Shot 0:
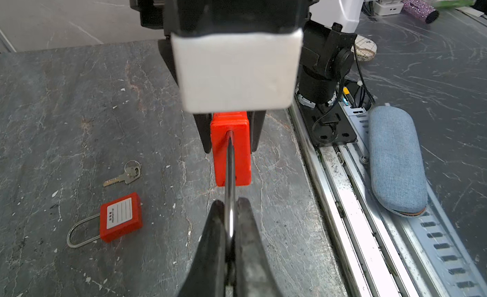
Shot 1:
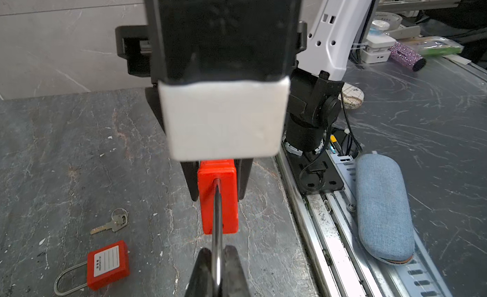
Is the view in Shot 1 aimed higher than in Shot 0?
yes
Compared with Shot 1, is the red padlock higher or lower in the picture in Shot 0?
higher
